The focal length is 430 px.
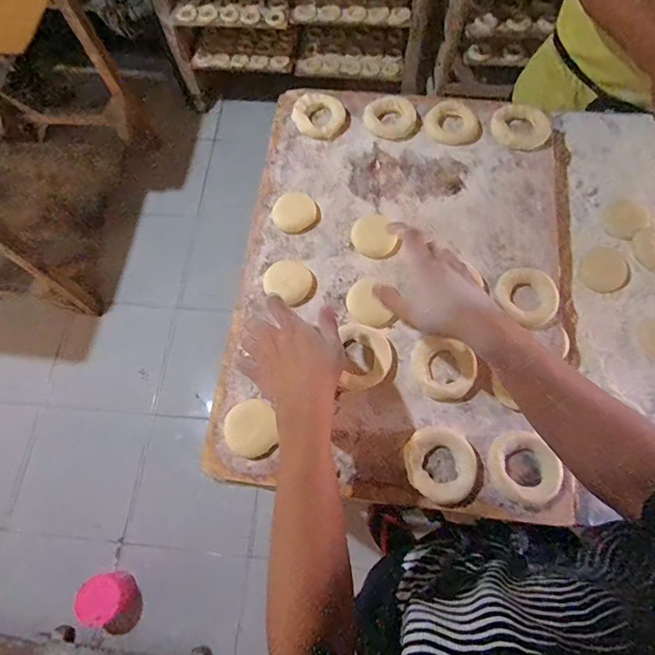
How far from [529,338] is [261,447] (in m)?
0.31

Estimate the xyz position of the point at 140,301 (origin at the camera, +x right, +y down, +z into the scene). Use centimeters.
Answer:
(-73.2, -10.4, 169.4)

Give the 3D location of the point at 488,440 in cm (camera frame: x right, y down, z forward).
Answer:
(18.9, 13.3, 51.0)

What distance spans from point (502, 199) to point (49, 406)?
167.5cm

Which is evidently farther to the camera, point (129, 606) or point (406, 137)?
point (129, 606)

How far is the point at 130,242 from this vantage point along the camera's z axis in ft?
6.01

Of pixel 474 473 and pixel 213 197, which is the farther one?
pixel 213 197

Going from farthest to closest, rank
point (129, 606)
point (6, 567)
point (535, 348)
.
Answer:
point (6, 567)
point (129, 606)
point (535, 348)

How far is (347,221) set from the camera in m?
0.62

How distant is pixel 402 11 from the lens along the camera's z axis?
1522 millimetres

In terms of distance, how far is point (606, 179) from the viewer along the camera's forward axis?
0.67 m

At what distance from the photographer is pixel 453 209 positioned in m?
0.61

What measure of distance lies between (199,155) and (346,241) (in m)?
1.59

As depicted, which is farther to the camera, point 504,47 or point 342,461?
point 504,47

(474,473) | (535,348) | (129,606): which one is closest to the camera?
(535,348)

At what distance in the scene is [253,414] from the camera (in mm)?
517

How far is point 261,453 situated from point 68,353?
1.44 metres

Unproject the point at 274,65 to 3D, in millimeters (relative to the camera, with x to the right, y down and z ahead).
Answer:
(-206, -1025, 1698)

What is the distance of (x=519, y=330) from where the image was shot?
1.348 feet

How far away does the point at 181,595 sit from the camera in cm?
142.1

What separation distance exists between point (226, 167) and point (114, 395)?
104.4cm

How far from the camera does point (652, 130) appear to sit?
0.70 m

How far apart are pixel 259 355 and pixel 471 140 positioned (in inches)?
18.47
